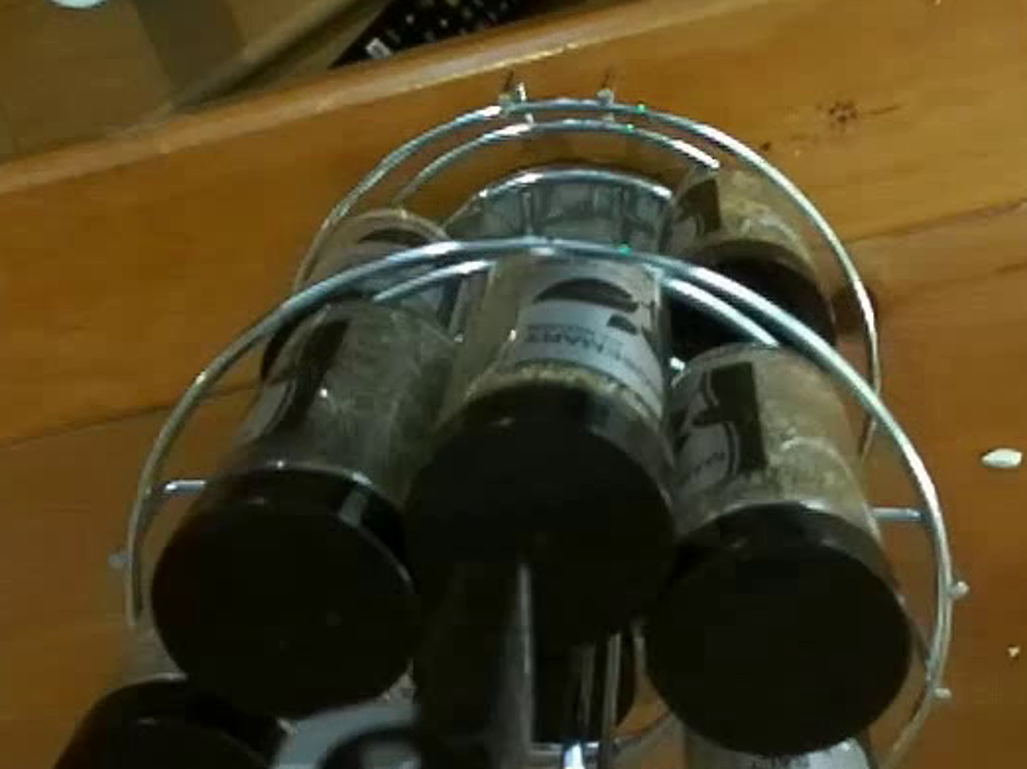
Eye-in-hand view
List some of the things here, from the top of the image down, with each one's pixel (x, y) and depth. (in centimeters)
- spice jar: [734, 223]; 36.0 cm
- spice jar: [549, 457]; 22.2 cm
- spice jar: [288, 589]; 22.8 cm
- spice jar: [782, 626]; 23.3 cm

